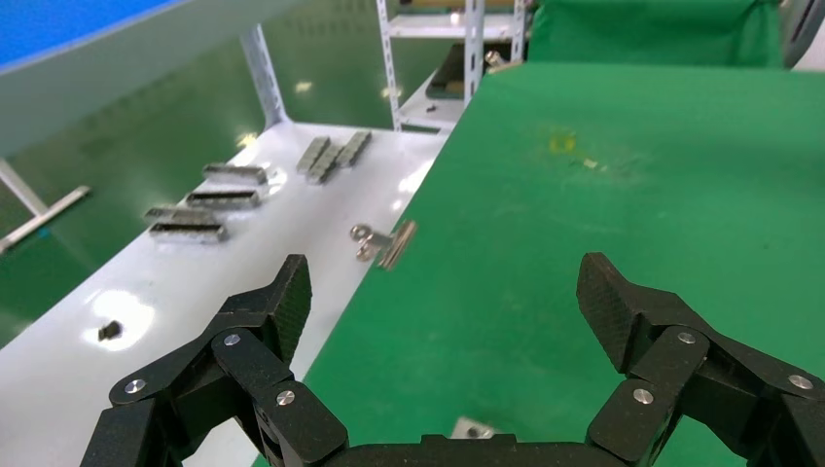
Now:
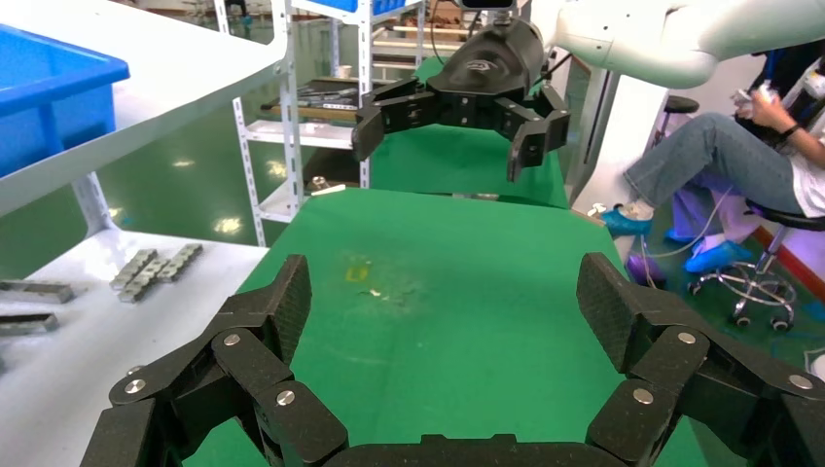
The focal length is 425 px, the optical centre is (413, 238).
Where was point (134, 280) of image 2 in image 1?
[317, 164]
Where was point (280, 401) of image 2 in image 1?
on the gripper
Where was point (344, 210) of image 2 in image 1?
[531, 84]
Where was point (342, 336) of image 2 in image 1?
[565, 204]
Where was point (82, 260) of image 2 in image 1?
[267, 148]
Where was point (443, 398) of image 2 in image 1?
[708, 271]
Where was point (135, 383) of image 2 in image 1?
on the gripper
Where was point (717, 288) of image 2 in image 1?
out of view
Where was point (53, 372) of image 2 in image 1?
[266, 240]
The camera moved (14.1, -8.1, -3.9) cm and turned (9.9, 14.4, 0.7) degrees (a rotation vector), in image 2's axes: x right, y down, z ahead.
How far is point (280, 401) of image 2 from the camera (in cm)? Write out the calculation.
Same point in image 1: it moves with the camera, so can't triangulate
Estimated depth ≈ 8.6 cm
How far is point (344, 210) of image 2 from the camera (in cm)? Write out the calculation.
Same point in image 1: (531, 84)
Lens distortion: small
Without the rotation = (531, 84) rotated by (-9.9, -14.4, -0.7) degrees = (417, 166)
Parallax in x = 417 - 344 = 73 px
Pixels from centre = 417 - 413 = 4 px
Depth = (focal length * move right - pixels from centre * move ahead) / parallax = (425 * 14.1 - 4 * (-3.9)) / 73 = (5992.5 - (-15.6)) / 73 = 6008.1 / 73 = 82.3 cm
